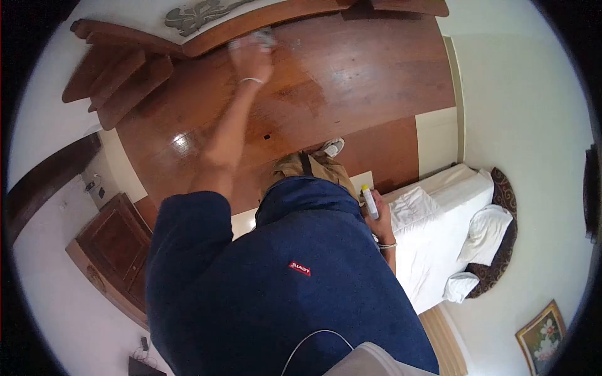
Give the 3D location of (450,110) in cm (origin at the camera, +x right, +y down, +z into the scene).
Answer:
(131.5, -75.2, 123.7)

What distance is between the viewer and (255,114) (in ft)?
1.680

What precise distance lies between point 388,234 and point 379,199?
9.5 centimetres

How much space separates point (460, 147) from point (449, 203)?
83.7 centimetres

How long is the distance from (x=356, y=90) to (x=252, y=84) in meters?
0.303

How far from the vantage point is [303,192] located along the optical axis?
41.1 cm

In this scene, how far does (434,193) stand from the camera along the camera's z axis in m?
1.131

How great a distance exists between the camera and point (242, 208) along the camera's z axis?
118.0 cm

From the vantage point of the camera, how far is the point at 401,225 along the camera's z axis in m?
1.044

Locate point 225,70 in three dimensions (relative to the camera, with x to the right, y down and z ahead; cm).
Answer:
(-22.0, -35.0, 42.9)

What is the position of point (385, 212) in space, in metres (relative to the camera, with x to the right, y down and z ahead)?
(0.210, 0.047, 0.469)

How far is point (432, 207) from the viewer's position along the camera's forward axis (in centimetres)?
106.9

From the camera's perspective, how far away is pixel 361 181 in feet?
5.036

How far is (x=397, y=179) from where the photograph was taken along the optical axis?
4.797 feet

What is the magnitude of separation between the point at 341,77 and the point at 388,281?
0.526 metres

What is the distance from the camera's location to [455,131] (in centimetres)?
133.5
